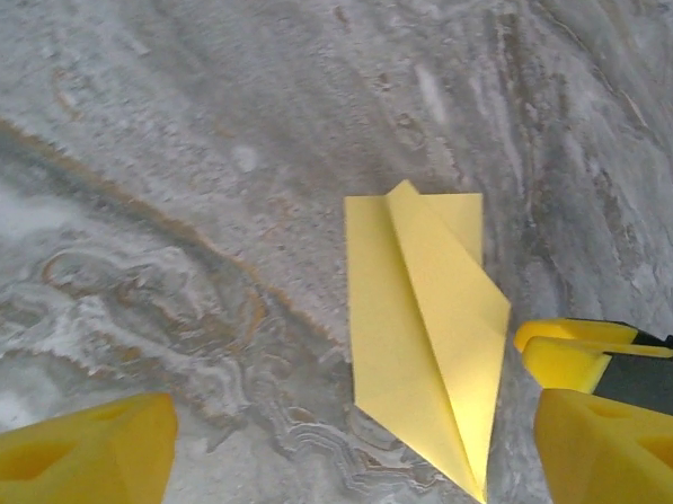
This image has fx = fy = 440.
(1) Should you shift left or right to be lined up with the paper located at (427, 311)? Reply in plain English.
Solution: I'd say right.
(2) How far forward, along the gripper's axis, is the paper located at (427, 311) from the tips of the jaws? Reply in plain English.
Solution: I'd say 0.122 metres.
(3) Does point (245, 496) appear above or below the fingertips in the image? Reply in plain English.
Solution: In the image, point (245, 496) is below the fingertips.
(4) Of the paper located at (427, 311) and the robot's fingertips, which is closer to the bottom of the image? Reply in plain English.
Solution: The robot's fingertips are nearer the bottom of the image than the paper located at (427, 311).
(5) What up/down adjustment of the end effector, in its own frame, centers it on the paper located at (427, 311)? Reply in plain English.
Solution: Move the gripper 0.054 metres down.
